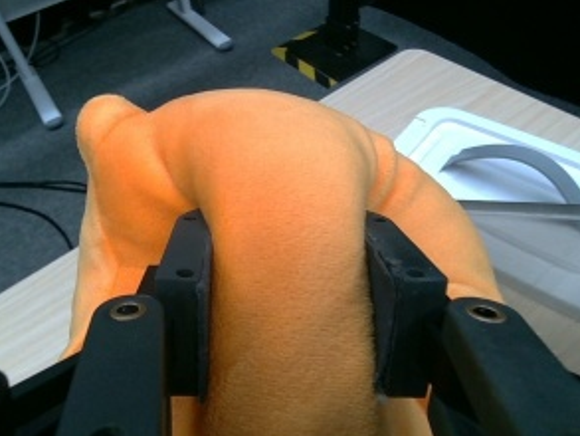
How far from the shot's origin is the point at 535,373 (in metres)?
0.06

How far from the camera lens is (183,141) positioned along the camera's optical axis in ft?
0.35

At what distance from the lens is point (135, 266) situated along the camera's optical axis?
4.80 inches

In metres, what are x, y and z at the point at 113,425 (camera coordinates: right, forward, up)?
(-0.020, 0.047, -0.024)

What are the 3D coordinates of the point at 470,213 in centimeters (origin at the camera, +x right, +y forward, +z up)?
(10.2, 25.7, 0.3)

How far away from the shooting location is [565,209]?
0.25 m

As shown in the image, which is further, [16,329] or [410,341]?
[16,329]

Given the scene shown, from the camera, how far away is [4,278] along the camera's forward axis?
1.14 meters

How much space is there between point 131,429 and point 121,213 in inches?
3.16

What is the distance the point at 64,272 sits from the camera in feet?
1.27

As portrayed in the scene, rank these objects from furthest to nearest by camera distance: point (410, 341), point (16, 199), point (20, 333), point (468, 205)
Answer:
point (16, 199)
point (20, 333)
point (468, 205)
point (410, 341)

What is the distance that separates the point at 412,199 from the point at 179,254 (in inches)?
2.87

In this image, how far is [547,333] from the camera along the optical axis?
34.4 centimetres

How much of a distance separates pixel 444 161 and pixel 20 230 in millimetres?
1261

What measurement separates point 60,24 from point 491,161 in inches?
87.34

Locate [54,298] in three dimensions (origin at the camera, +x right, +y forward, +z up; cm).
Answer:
(-21.5, 36.9, -7.3)

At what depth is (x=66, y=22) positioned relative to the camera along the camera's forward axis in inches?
79.46

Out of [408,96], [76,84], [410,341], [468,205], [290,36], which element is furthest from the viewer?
[290,36]

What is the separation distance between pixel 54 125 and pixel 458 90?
1478 millimetres

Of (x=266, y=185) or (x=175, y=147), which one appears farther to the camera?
(x=175, y=147)

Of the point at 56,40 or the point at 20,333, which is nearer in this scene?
the point at 20,333

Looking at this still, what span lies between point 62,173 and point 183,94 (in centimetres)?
54.6

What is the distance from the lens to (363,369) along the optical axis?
0.08 meters
